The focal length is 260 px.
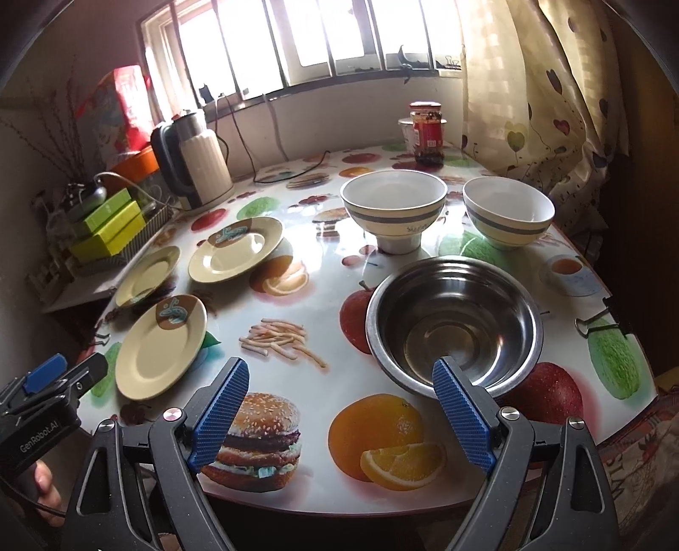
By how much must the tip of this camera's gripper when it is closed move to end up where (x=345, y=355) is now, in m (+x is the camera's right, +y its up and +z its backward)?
(0.004, -0.018, -0.078)

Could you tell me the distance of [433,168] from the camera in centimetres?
46.7

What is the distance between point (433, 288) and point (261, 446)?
7.33 inches

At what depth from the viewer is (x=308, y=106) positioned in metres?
0.600

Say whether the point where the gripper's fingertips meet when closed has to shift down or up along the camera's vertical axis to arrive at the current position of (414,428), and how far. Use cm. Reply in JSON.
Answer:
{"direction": "down", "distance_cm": 5.8}

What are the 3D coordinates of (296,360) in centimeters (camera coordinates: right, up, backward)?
(-3.6, -6.1, -21.2)

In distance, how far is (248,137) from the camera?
25.89 inches

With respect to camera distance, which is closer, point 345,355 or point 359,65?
point 345,355

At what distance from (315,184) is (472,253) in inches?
13.74

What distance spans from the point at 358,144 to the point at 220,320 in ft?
2.093

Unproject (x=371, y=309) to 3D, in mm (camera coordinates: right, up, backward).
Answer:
(23, -15, -188)

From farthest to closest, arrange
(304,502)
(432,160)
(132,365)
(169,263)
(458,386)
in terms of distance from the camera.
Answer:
1. (432,160)
2. (169,263)
3. (132,365)
4. (304,502)
5. (458,386)

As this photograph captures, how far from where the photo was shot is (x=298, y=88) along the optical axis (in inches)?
22.25

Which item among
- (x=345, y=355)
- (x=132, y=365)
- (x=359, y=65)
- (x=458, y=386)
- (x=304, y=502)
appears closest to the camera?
(x=458, y=386)

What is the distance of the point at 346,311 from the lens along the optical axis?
24.2 cm

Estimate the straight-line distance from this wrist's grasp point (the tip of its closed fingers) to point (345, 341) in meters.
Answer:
0.089

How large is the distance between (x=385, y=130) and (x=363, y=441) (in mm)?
747

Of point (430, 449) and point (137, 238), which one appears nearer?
point (430, 449)

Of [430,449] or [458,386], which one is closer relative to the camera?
[458,386]

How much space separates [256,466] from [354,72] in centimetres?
84.4

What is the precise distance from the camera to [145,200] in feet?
1.878

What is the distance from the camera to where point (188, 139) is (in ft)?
1.415

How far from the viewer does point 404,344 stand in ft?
0.641

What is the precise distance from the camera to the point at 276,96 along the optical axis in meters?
0.579

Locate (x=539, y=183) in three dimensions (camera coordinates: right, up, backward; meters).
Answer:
(0.480, 0.252, -0.451)

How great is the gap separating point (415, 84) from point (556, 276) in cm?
64.2

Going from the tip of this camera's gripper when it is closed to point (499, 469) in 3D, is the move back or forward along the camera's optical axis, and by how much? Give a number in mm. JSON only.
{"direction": "back", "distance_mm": 85}
